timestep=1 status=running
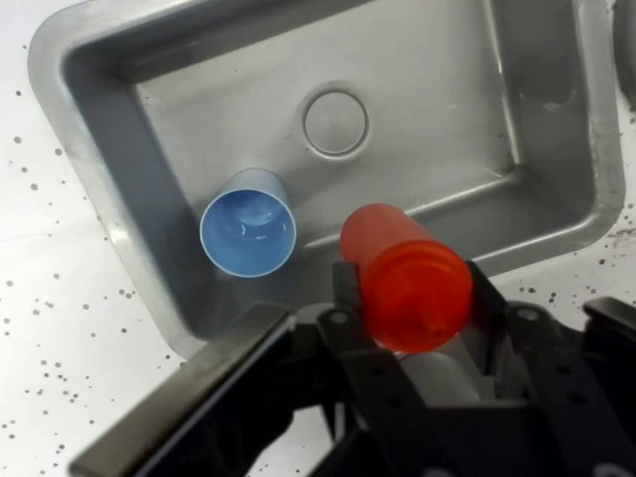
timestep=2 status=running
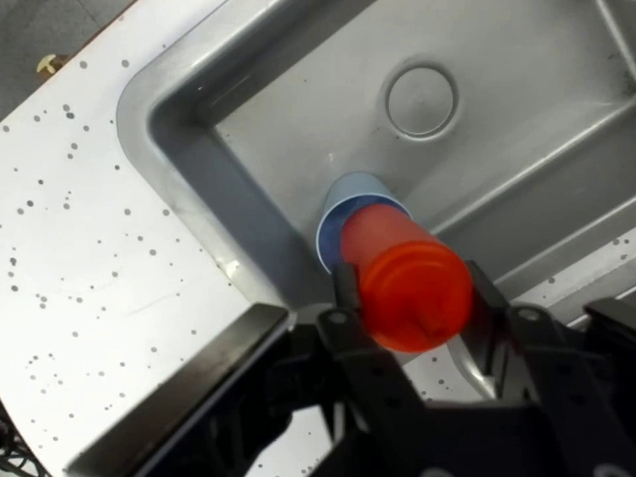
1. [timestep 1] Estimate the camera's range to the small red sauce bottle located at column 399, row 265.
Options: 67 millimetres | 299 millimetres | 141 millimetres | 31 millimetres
141 millimetres
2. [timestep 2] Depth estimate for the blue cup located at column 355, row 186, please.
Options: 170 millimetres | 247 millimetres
247 millimetres
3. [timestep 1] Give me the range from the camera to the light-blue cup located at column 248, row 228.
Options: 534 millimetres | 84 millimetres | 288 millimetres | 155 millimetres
288 millimetres
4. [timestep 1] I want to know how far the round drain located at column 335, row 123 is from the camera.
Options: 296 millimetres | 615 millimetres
296 millimetres
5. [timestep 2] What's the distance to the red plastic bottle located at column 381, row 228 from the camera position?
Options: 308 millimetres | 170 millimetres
170 millimetres
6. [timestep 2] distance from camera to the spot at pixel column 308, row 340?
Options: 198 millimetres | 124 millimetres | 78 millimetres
124 millimetres
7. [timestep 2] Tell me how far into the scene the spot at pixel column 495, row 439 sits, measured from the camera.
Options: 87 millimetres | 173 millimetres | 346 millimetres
87 millimetres
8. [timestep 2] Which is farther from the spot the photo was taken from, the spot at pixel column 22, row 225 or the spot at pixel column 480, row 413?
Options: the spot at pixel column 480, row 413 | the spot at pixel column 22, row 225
the spot at pixel column 22, row 225
